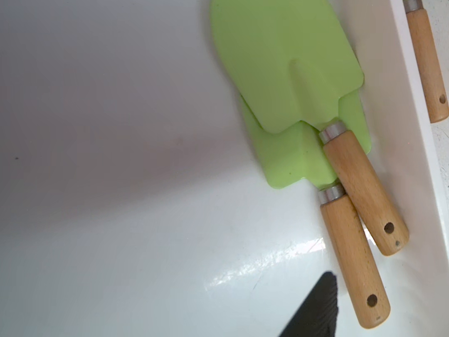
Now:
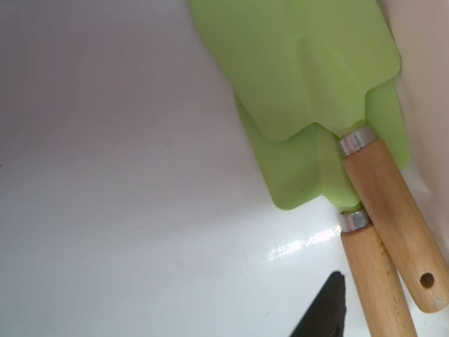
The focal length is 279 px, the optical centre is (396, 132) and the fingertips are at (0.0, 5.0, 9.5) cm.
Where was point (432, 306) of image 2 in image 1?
[393, 247]
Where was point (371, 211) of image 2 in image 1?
[345, 182]
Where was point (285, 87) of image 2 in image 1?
[280, 94]
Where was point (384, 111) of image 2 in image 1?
[352, 112]
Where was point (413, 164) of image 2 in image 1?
[374, 152]
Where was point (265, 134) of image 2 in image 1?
[264, 127]
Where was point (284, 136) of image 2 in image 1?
[279, 129]
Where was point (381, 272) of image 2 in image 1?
[354, 230]
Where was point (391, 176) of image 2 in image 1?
[360, 155]
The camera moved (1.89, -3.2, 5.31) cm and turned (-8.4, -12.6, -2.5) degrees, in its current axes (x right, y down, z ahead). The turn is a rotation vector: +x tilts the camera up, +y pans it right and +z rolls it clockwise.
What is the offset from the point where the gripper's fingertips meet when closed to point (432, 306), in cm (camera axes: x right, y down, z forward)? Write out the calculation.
In image 1: (393, 247)
Lens distortion: small
With the camera's turn undone = (393, 247) rotated by (8.4, 12.6, 2.5) degrees = (450, 204)
Parallax in y = 204 − 306 = -102 px
Pixels from centre = 204 − 132 = 72 px
Depth = (focal length × move down − pixels from centre × move ahead) ÷ parallax = (279 × (-3.2) − 72 × 5.31) ÷ (-102) = (-892.8 − 382.32) ÷ (-102) = -1275.12 ÷ (-102) = 12.5 cm
Right of the camera ≈ 1.6 cm
Down from the camera ≈ 7.3 cm
Offset = (right, down, depth) − fingertips = (1.6, 7.3, 12.5) − (0.0, 5.0, 9.5) = (1.6, 2.3, 3.0) cm
Between the fingers? no
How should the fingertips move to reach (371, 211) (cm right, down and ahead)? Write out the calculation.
In image 1: (345, 182)
Lens distortion: small
With the camera's turn undone = (345, 182) rotated by (8.4, 12.6, 2.5) degrees = (406, 139)
Parallax in y = 139 − 211 = -72 px
Pixels from centre = 139 − 132 = 7 px
Depth = (focal length × move down − pixels from centre × move ahead) ÷ parallax = (279 × (-3.2) − 7 × 5.31) ÷ (-72) = (-892.8 − 37.17) ÷ (-72) = -929.97 ÷ (-72) = 12.9 cm
Right of the camera ≈ -1.2 cm
Down from the camera ≈ 3.4 cm
Offset = (right, down, depth) − fingertips = (-1.2, 3.4, 12.9) − (0.0, 5.0, 9.5) = (-1.2, -1.6, 3.4) cm
Between the fingers? no
